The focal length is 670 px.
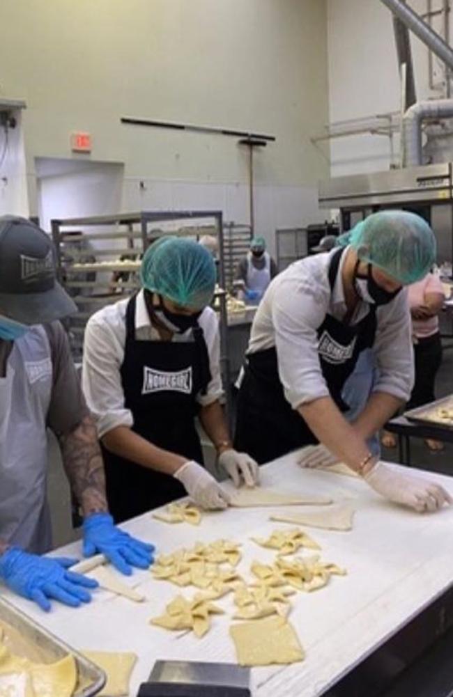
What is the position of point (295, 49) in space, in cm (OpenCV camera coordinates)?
(83, -359, 801)

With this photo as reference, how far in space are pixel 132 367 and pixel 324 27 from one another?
7.99 m

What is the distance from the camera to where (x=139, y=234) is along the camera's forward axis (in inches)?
170

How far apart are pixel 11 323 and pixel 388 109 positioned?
7687mm

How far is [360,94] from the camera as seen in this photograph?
8156 mm

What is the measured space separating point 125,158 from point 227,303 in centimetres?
234

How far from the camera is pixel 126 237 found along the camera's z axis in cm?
440

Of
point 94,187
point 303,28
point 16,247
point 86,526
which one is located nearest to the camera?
point 16,247

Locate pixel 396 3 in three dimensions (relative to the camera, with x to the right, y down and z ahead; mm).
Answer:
(1527, -3098, 5969)

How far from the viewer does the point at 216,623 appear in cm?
99

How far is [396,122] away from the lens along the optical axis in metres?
7.79

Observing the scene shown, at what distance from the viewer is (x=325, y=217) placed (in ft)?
28.1

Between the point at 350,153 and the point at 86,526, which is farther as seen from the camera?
the point at 350,153

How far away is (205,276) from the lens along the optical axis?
1.50m

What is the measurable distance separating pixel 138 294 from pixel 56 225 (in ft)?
11.5

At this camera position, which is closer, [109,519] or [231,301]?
[109,519]

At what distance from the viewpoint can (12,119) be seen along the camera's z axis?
570 centimetres

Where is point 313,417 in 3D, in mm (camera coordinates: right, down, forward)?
(202, 160, 1549)

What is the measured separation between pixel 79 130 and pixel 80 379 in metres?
5.09

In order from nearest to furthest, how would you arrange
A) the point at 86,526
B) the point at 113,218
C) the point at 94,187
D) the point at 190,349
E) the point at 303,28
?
the point at 86,526 → the point at 190,349 → the point at 113,218 → the point at 94,187 → the point at 303,28

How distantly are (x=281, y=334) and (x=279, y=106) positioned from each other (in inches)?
276

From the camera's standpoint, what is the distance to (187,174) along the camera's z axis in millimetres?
7090

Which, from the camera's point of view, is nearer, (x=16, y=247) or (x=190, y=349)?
(x=16, y=247)
